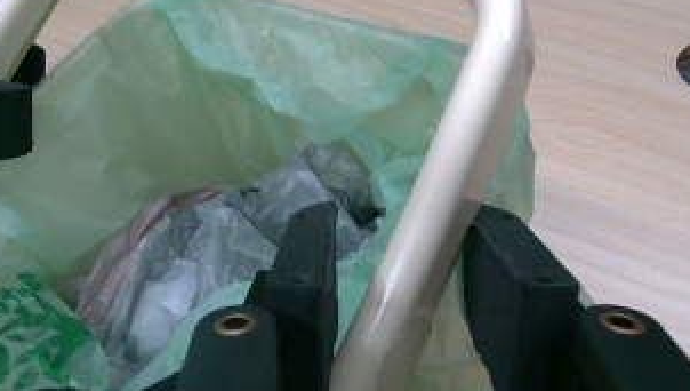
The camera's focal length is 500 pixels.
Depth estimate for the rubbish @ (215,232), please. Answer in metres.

It's about 0.186 metres away.

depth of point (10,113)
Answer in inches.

It's 5.0 inches away.

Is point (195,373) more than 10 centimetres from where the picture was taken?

No.

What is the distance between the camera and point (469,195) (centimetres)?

Estimated at 9.2 centimetres.

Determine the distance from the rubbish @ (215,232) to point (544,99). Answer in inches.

About 9.0 inches, straight-line.

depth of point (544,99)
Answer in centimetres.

Somewhere near 31.3 centimetres.

